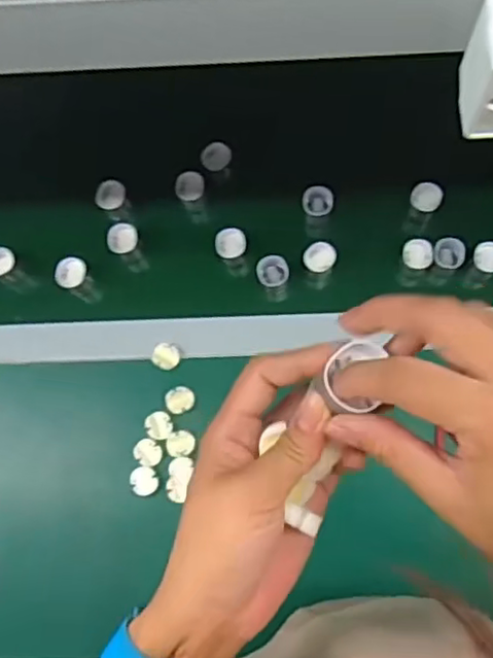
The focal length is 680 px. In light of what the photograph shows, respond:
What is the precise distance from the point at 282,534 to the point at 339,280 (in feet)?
1.60

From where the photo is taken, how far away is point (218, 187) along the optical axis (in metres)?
0.75

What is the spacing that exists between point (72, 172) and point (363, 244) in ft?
1.05

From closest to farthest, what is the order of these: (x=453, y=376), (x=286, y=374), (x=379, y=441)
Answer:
(x=453, y=376) → (x=379, y=441) → (x=286, y=374)

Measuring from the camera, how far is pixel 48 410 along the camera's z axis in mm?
704

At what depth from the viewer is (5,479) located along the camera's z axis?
69.8 centimetres

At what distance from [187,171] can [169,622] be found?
0.52 meters

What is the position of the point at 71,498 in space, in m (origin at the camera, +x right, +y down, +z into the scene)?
(-0.179, 0.175, 0.698)

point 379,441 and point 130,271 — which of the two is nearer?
point 379,441

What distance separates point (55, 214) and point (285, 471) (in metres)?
0.54

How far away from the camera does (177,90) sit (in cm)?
72.1

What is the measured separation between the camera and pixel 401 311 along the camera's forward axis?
26.2 centimetres

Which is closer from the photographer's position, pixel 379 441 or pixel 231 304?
pixel 379 441

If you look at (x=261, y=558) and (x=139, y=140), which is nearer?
(x=261, y=558)

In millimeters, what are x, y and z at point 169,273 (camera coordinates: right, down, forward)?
(-85, -61, 763)

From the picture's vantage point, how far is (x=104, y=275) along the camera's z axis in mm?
761

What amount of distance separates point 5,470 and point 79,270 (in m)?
0.22

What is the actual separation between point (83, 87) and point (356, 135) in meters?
0.28

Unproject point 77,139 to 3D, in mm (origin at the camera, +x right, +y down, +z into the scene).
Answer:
(-174, -195, 724)

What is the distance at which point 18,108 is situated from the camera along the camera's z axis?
718mm

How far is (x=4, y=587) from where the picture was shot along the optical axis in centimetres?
68.5

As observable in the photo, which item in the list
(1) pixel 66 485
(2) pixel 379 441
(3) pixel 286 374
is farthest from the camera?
(1) pixel 66 485

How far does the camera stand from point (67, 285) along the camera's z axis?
713 mm
